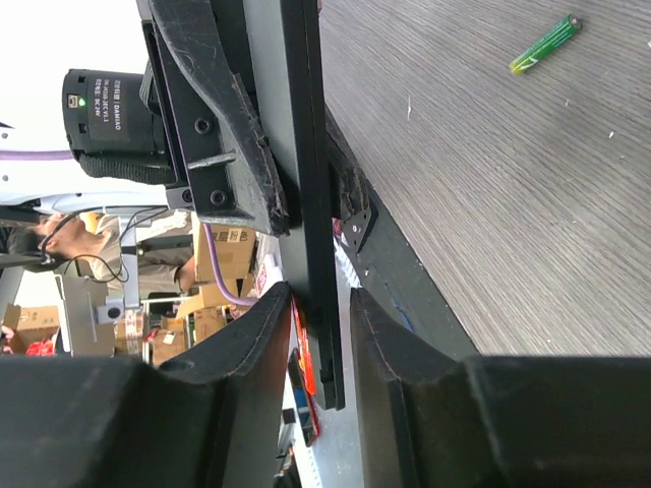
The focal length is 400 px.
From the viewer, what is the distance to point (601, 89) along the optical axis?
21.0 centimetres

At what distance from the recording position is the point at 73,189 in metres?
0.36

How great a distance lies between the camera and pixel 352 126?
19.39 inches

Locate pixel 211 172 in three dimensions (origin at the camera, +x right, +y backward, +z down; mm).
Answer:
(-48, -165, -30)

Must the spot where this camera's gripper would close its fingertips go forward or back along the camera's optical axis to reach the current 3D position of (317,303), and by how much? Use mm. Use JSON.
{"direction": "back", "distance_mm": 26}

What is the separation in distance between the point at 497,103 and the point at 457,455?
287 mm

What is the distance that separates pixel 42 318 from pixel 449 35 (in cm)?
402.7

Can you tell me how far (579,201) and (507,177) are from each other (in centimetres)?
5.6

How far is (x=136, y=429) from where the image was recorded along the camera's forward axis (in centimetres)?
3.5

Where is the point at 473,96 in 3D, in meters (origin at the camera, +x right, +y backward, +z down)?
(0.110, -0.298, -0.111)

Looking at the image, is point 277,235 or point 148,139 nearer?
point 277,235

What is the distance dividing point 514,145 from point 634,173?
3.14 inches

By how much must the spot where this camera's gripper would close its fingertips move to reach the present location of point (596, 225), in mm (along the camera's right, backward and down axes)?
(150, -66, -28)

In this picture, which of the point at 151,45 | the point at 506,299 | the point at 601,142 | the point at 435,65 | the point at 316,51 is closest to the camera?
the point at 316,51

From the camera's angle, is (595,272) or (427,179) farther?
(427,179)

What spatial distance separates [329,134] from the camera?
0.12m

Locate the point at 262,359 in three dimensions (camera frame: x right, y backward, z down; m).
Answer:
(-0.013, -0.081, 0.024)

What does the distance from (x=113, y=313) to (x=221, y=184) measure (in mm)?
772

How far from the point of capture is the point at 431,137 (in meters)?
0.35

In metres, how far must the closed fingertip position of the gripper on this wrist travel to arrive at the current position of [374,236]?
0.30

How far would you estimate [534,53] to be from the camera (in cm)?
23.7

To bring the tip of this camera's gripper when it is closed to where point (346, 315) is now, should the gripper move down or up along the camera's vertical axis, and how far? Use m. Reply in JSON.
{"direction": "down", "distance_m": 0.076}

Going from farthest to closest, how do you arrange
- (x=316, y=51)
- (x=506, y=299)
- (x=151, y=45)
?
(x=506, y=299) > (x=151, y=45) > (x=316, y=51)

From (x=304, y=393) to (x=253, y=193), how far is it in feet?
2.07

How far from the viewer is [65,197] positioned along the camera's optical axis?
397mm

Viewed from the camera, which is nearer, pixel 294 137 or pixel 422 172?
pixel 294 137

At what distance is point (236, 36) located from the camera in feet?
0.48
